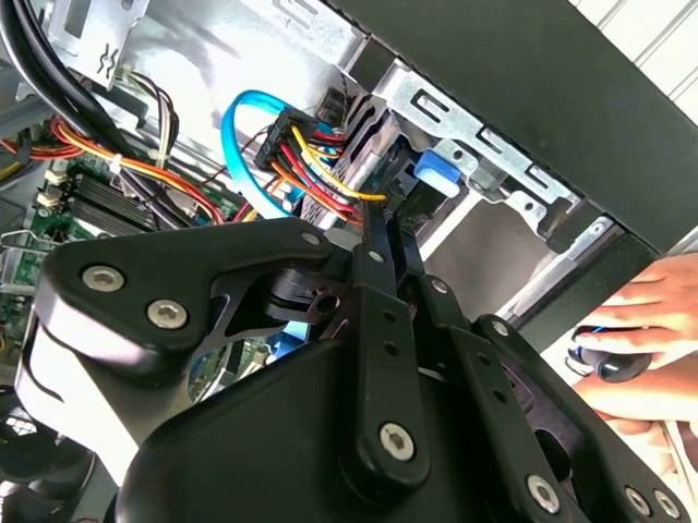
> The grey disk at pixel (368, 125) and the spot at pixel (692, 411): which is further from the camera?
The spot at pixel (692, 411)
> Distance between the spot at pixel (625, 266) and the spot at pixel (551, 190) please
0.044 m
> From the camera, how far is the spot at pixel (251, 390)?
0.069 m
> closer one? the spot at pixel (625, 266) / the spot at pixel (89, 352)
The spot at pixel (89, 352)
